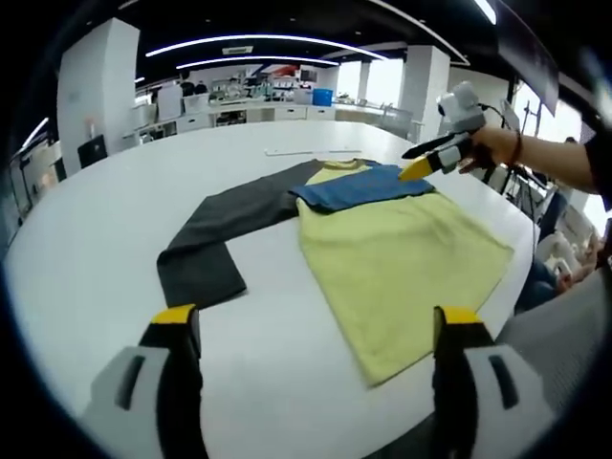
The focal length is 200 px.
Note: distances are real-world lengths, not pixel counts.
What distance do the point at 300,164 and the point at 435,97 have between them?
461.6cm

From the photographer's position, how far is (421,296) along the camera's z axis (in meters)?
0.189

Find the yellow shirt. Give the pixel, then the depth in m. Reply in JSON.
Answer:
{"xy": [402, 263], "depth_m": 0.230}

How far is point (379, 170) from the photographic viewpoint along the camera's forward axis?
45.8cm

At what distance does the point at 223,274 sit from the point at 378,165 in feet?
1.455

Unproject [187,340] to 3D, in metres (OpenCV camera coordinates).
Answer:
(-0.057, 0.052, 0.066)

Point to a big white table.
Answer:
[86, 249]

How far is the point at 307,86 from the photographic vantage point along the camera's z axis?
174.73 inches

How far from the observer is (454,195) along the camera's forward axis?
42.0 centimetres

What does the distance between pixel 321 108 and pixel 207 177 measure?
2.364 metres

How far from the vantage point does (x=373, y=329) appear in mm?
161

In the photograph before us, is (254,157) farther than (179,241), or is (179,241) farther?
(254,157)

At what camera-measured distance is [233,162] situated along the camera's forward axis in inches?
17.94

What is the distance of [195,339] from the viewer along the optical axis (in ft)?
0.249

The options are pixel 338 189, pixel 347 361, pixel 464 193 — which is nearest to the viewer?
pixel 347 361

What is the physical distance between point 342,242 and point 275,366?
0.548 feet

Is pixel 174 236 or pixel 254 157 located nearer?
pixel 174 236

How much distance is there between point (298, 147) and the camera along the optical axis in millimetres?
575

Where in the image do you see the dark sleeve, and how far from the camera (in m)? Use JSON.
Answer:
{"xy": [215, 234], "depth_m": 0.243}

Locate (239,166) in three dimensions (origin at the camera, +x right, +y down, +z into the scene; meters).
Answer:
(-0.175, -0.134, 0.431)
